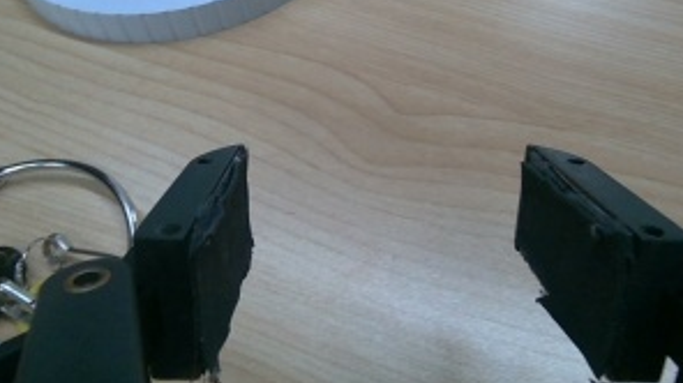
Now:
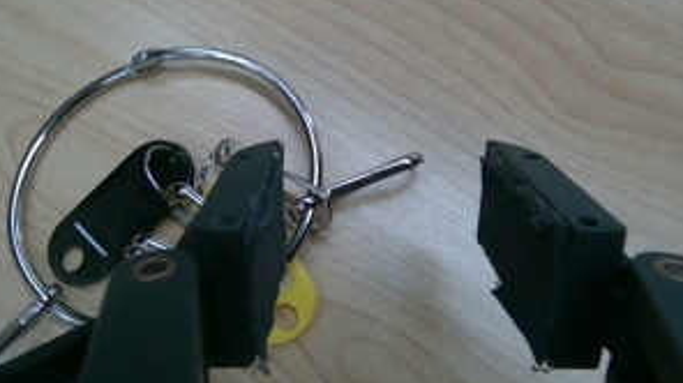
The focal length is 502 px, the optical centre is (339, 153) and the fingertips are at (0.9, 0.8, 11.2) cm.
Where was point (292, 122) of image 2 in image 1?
[122, 212]
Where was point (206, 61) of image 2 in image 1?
[46, 171]
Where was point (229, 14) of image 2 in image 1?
[70, 129]
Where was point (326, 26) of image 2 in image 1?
[156, 124]
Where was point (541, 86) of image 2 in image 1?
[343, 142]
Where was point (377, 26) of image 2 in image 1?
[200, 117]
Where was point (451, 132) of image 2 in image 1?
[264, 195]
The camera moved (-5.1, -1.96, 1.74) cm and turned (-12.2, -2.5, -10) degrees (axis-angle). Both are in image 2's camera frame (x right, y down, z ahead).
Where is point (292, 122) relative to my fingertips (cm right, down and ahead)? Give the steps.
Same point in image 1: (122, 212)
Lens distortion: small
Corrected for the turn = (122, 212) rotated by (12.2, 2.5, 10) degrees = (149, 69)
Disparity in x = 149 - 292 = -143 px
Pixels from centre = 149 - 339 = -190 px
Depth = (focal length * move right - pixels from centre * move ahead) / disparity = (502 * (-5.1) - (-190) * 1.74) / (-143) = (-2560.2 - (-330.6)) / (-143) = -2229.6 / (-143) = 15.6 cm
Right of the camera = (x - centre x) * depth / focal length = (292 - 339) * 15.6 / 502 = -1.5 cm
Down from the camera = (y - centre y) * depth / focal length = (122 - 153) * 15.6 / 502 = -1.0 cm
Offset = (right, down, depth) - fingertips = (-1.5, -1.0, 15.6) - (0.9, 0.8, 11.2) = (-2.4, -1.8, 4.4) cm
Is that point where the fingertips would close? no
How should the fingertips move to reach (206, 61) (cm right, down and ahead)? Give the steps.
Same point in image 1: (46, 171)
Lens distortion: small
Corrected for the turn = (46, 171) rotated by (12.2, 2.5, 10) degrees = (78, 15)
Disparity in x = 78 - 206 = -128 px
Pixels from centre = 78 - 339 = -261 px
Depth = (focal length * move right - pixels from centre * move ahead) / disparity = (502 * (-5.1) - (-261) * 1.74) / (-128) = (-2560.2 - (-454.14)) / (-128) = -2106.06 / (-128) = 16.5 cm
Right of the camera = (x - centre x) * depth / focal length = (206 - 339) * 16.5 / 502 = -4.4 cm
Down from the camera = (y - centre y) * depth / focal length = (61 - 153) * 16.5 / 502 = -3.0 cm
Offset = (right, down, depth) - fingertips = (-4.4, -3.0, 16.5) - (0.9, 0.8, 11.2) = (-5.3, -3.8, 5.3) cm
Is that point where the fingertips would close? no
